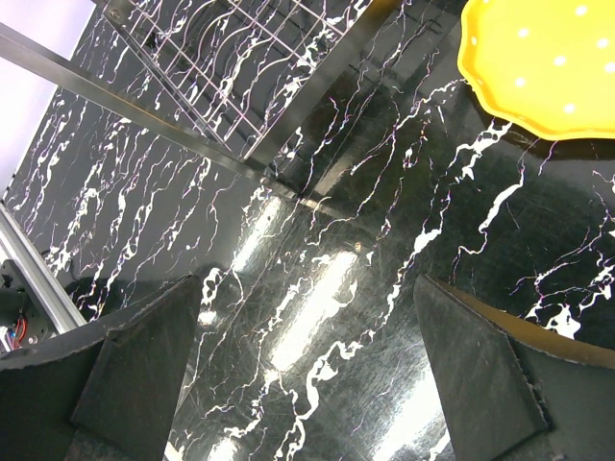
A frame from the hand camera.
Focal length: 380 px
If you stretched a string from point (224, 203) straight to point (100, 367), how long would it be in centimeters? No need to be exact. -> about 39 cm
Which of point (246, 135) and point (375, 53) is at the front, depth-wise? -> point (375, 53)
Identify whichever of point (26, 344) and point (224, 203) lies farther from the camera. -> point (26, 344)
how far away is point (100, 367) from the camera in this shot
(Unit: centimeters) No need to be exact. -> about 8 cm
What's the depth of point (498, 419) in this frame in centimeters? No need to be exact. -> about 8 cm
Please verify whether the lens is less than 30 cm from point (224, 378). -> no
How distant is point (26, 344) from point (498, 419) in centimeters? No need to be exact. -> about 73 cm
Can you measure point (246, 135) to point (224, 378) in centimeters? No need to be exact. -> about 28 cm
